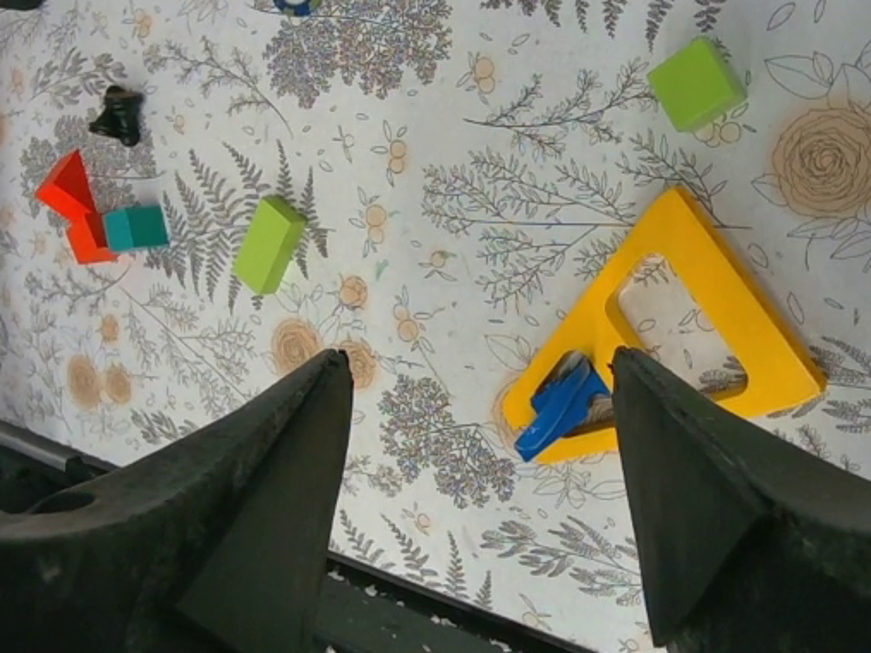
the red block at pixel (66, 193) forward offset from the gripper tips along the gripper's axis (inches): 10.6
the red block at pixel (66, 193) side relative to gripper (left/right): left
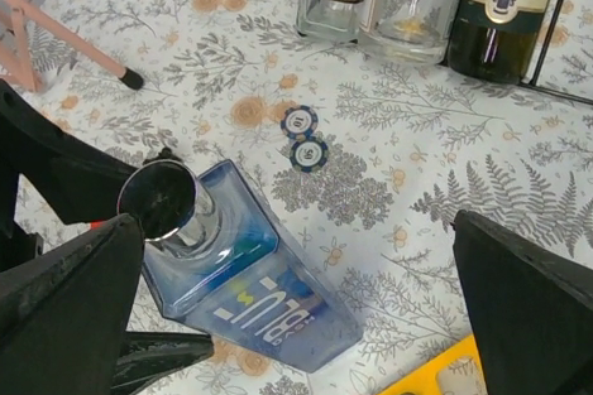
the blue bottle at pixel (233, 284) forward offset from the gripper tips along the gripper's axis (inches): 1.1
the blue bottle at pixel (233, 284) side relative to gripper (left/right): left
